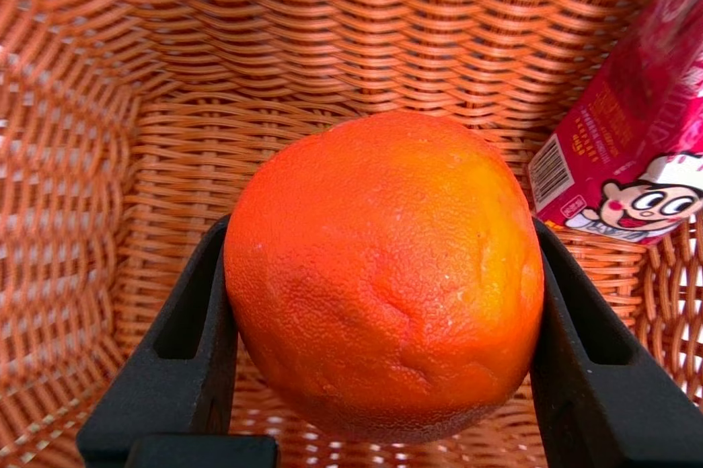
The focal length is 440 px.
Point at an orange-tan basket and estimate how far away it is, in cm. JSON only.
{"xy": [101, 111], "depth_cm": 16.7}
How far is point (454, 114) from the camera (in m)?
0.188
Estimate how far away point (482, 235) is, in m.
0.078
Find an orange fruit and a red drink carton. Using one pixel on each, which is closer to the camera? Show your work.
Orange fruit: pixel (382, 256), depth ≈ 7.6 cm
Red drink carton: pixel (654, 143), depth ≈ 12.3 cm
Compare the depths: 7.6 < 12.3
Closer to the camera: orange fruit
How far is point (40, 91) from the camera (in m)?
0.144
